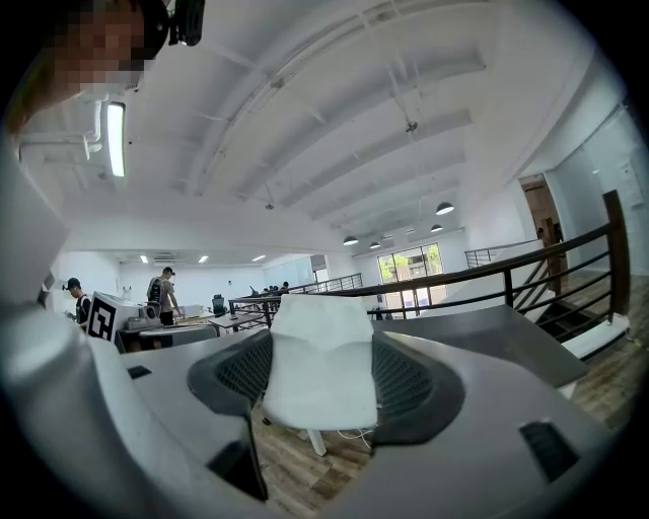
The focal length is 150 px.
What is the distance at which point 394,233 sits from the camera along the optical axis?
7.138 metres

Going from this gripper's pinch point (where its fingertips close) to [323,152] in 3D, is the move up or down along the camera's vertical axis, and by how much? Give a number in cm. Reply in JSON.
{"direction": "up", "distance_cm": 247.7}

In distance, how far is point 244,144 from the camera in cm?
237.5

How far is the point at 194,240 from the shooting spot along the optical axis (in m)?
3.083

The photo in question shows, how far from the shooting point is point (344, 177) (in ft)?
13.727

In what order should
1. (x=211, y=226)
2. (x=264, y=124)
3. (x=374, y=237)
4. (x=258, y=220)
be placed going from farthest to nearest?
(x=374, y=237) > (x=258, y=220) > (x=211, y=226) > (x=264, y=124)

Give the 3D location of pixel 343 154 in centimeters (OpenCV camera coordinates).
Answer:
(43.8, -249.7, 327.1)

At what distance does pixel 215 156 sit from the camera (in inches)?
81.58

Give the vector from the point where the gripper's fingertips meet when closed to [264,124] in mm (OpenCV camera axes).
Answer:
(-1049, -2393, 1962)

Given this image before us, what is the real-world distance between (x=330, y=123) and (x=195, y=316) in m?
4.732

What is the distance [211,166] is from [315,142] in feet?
6.731

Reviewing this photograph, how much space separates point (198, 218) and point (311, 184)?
3236 mm

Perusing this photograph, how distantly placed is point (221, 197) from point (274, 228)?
186.7 cm

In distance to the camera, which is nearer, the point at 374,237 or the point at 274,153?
the point at 274,153

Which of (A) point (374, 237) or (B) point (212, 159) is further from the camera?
(A) point (374, 237)

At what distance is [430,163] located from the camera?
365.1cm

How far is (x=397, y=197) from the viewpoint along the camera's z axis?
5.303m

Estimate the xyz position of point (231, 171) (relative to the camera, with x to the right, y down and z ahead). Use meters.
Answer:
(-2.150, -2.005, 2.960)

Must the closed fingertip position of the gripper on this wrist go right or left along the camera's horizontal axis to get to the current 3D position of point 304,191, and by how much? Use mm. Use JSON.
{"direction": "left", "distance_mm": 616}

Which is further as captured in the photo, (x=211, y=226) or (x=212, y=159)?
(x=211, y=226)

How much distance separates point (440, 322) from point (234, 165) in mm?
4214

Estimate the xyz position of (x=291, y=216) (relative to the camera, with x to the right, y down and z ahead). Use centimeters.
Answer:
(-122.2, -154.4, 545.2)

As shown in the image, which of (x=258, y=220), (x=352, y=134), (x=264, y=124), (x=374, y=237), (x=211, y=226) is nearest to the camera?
(x=264, y=124)

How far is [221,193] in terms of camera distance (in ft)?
11.657

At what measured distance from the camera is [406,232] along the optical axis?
690.3cm

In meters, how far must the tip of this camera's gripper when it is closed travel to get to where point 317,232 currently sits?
6.352

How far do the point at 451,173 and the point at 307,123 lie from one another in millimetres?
4760
